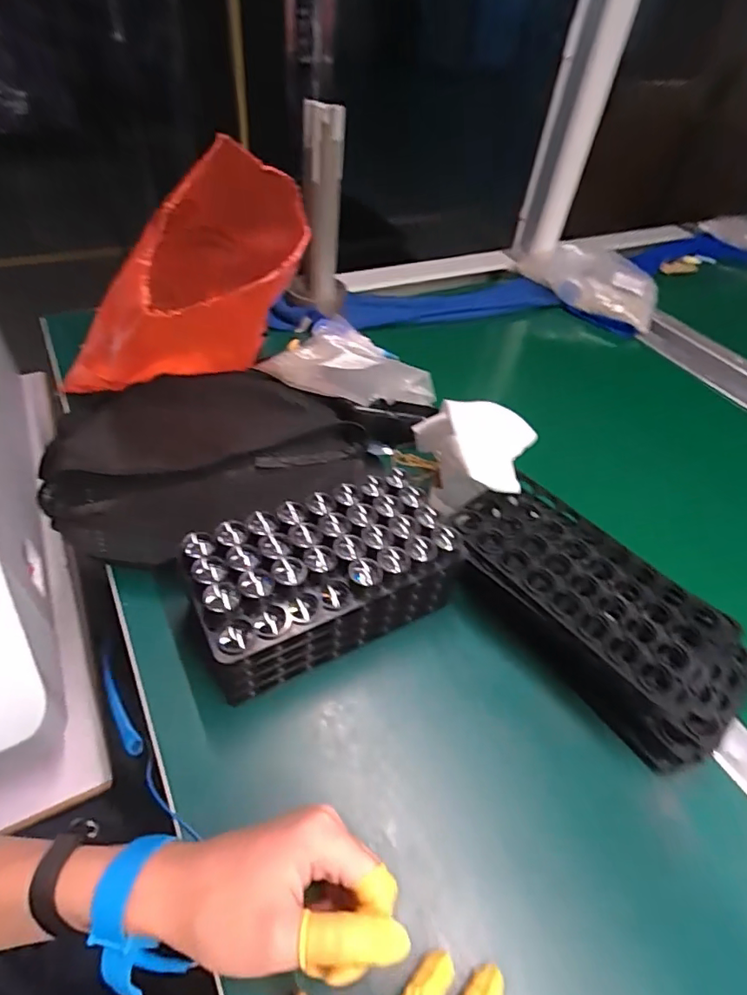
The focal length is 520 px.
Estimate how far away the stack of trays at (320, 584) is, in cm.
40.4
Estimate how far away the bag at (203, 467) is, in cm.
53.1
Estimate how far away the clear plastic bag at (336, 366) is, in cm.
63.7
